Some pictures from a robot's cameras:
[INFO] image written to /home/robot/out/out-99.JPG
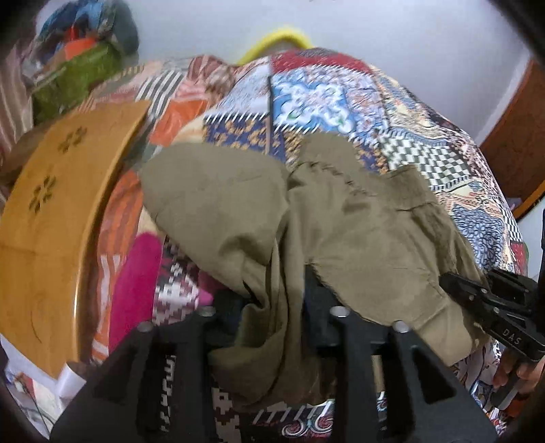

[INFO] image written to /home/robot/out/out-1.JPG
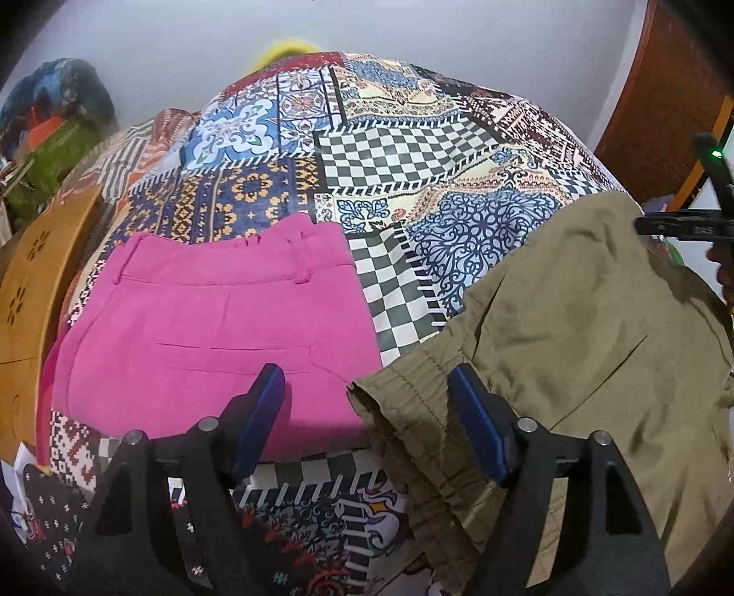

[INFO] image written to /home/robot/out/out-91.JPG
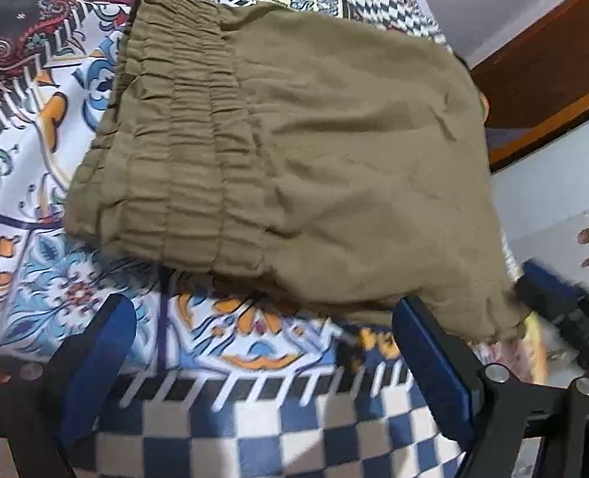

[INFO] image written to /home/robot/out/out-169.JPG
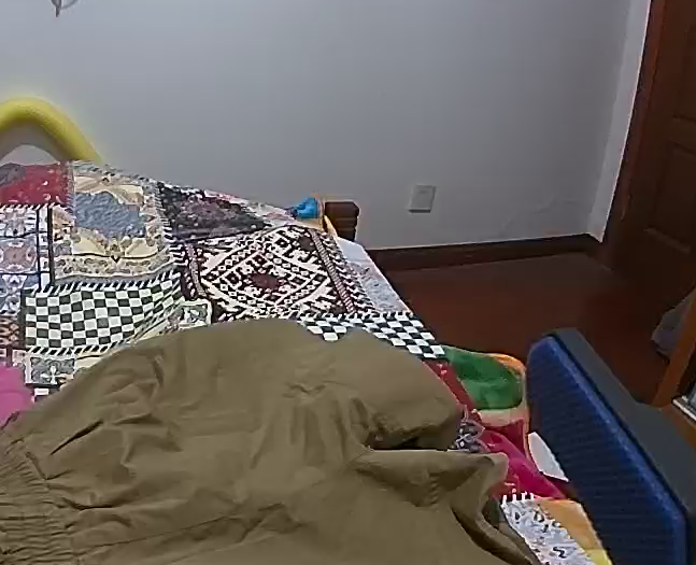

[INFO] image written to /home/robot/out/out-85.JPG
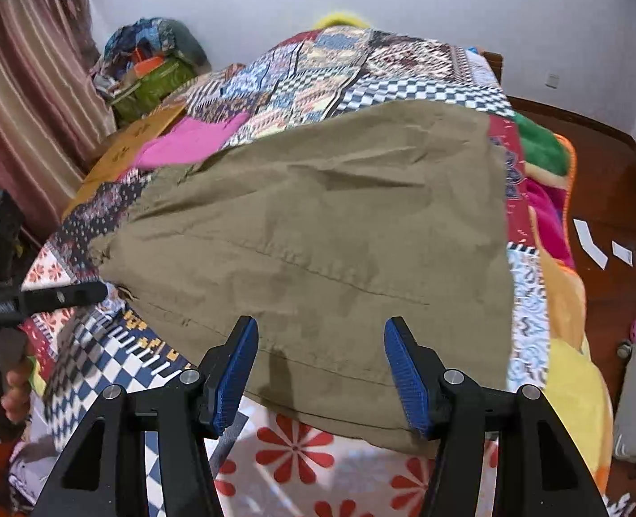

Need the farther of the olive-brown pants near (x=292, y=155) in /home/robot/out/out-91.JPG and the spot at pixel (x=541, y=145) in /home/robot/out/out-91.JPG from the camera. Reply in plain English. The spot at pixel (x=541, y=145) in /home/robot/out/out-91.JPG is farther.
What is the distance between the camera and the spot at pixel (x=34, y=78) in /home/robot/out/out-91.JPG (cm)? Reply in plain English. Approximately 15.1 cm.
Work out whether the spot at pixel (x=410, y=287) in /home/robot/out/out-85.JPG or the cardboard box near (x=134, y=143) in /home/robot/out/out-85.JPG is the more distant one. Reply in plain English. The cardboard box near (x=134, y=143) in /home/robot/out/out-85.JPG, by depth.
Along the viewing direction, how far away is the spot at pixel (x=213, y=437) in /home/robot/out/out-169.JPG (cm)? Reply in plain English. Around 53.5 cm.
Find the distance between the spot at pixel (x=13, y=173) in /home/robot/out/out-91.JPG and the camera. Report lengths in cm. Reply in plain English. Approximately 12.4 cm.
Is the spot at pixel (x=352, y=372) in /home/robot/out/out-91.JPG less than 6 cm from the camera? no
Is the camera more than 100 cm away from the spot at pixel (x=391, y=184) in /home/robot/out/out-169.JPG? yes
